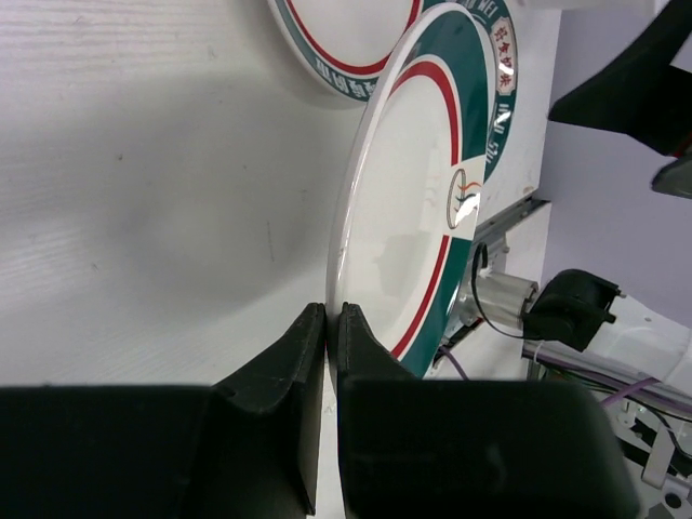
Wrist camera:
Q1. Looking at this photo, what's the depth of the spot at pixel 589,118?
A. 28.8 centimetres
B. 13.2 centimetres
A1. A

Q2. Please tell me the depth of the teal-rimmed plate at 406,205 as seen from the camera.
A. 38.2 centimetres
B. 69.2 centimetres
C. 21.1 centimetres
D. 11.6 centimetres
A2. C

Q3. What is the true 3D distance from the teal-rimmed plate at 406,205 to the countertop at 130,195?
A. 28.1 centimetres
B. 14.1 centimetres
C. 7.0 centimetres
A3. B

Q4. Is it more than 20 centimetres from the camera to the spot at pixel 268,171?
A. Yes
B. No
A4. A

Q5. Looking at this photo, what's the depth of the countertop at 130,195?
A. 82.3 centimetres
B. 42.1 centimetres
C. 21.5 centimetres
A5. C

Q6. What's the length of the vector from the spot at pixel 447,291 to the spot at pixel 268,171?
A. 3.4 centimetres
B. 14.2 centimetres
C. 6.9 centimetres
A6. B

